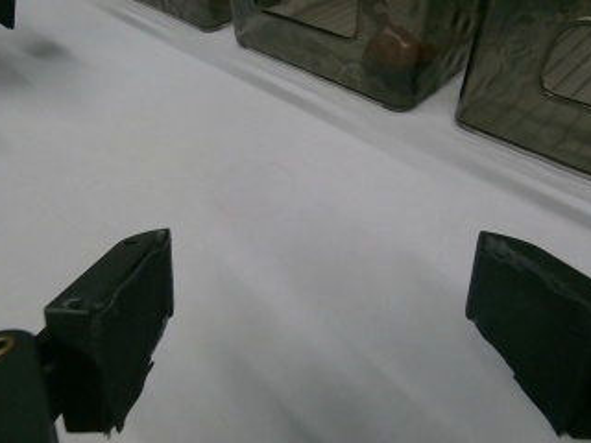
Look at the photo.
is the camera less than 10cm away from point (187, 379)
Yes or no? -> No
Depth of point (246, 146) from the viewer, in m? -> It's about 0.213m away.
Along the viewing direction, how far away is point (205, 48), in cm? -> 29.7cm.
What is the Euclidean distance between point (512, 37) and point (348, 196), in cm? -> Around 9.6cm.
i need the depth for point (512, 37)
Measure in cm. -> About 17.2cm from the camera.
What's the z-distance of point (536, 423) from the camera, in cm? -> 11.9cm or so.
